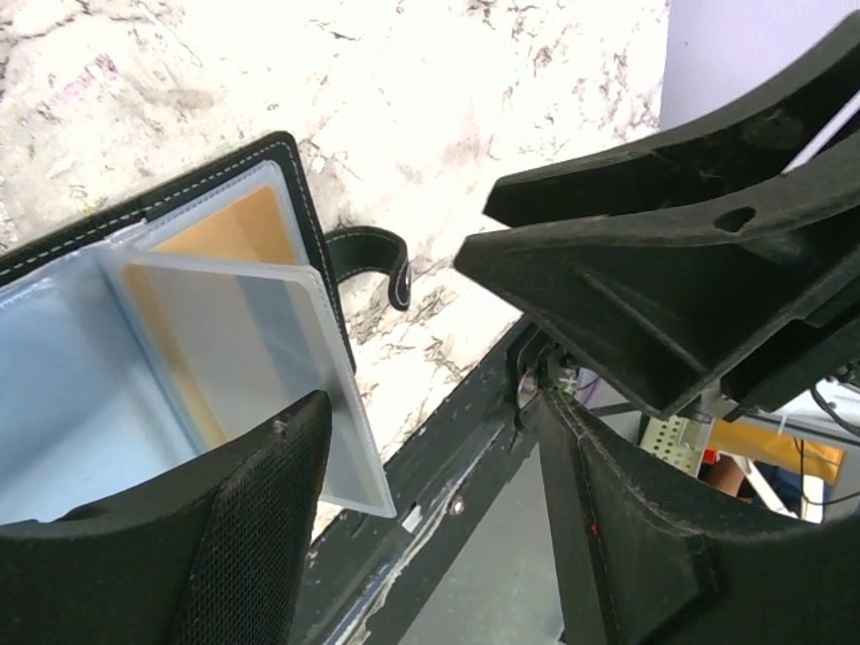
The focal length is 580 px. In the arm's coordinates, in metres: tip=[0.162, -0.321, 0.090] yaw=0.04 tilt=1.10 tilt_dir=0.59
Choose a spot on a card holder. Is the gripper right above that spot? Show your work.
Card holder: at (94, 356)
Spot straight below the gripper: (222, 338)
Gap right in the image ≈ -0.043 m
Gap up in the image ≈ 0.014 m, after correcting for the viewing angle (in raw pixels, the point is below the landing spot)
Image right, in the arm's axes = (cos(yaw), sin(yaw)) = (cos(0.04), sin(0.04)) = (0.999, 0.040)
Image up, in the arm's axes = (-sin(yaw), cos(yaw)) = (-0.040, 0.999)
Move = gap right × image right + gap up × image up = -0.043 × (0.999, 0.040) + 0.014 × (-0.040, 0.999) = (-0.044, 0.012) m
New position = tip + move = (0.162, -0.321) + (-0.044, 0.012) = (0.118, -0.309) m
Distance to move = √((-0.044)² + 0.012²) = 0.046 m
Lined up (within 0.02 m)? 0.046 ≥ 0.02, so no
